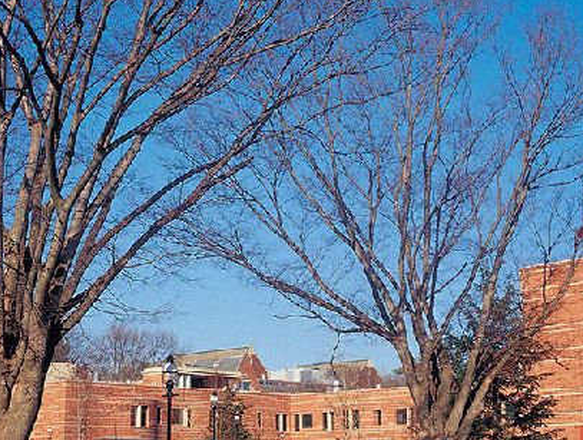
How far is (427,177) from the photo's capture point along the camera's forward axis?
26.0 m

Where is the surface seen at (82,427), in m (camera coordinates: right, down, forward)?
(-14.41, 14.32, 66.98)

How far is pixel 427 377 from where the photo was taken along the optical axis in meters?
26.5

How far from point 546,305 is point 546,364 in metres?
30.3

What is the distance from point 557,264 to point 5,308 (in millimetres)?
21928

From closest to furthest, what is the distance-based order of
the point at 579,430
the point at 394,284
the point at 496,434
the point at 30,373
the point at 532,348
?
the point at 30,373
the point at 394,284
the point at 532,348
the point at 496,434
the point at 579,430

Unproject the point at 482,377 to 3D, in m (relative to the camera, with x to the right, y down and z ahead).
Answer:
(5.38, 4.45, 27.96)

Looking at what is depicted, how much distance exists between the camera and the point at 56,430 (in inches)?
2638

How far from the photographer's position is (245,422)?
256 ft

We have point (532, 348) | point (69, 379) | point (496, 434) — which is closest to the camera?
point (532, 348)

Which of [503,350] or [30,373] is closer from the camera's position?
[30,373]

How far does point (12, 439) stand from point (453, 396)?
14.3 metres

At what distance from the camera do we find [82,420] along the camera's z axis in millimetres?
67052

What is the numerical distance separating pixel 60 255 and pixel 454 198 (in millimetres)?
11684

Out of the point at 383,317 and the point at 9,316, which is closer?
the point at 9,316

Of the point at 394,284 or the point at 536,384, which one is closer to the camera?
the point at 394,284

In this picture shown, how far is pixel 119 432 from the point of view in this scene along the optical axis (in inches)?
2724

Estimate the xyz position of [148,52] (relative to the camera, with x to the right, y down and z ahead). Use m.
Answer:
(-2.59, -3.03, 17.78)

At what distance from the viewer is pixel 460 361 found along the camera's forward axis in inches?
1691

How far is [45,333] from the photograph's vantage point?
59.3ft

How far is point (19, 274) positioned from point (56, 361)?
184 feet

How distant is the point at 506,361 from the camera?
27108mm

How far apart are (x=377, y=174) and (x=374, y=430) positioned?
181ft
